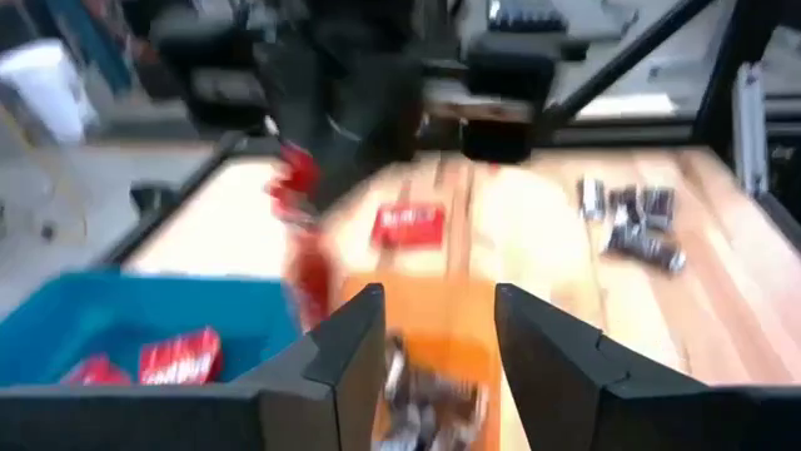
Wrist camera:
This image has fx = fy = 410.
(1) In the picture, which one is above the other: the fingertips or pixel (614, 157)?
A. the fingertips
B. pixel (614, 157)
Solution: B
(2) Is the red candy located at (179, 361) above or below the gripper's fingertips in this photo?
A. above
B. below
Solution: B
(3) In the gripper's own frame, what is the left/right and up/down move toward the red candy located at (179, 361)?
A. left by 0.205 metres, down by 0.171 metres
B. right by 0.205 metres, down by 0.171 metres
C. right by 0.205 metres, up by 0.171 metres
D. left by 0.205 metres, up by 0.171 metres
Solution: A
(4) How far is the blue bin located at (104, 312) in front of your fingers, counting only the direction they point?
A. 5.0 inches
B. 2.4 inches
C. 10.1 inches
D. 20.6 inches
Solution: C
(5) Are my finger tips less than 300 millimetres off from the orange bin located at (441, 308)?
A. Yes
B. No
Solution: A
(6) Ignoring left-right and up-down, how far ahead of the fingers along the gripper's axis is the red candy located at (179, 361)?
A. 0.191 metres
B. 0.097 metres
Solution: A
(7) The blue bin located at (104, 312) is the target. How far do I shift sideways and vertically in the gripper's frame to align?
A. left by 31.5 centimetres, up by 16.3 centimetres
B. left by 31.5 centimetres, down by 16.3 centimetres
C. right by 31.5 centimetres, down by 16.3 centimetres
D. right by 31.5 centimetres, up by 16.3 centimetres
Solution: B
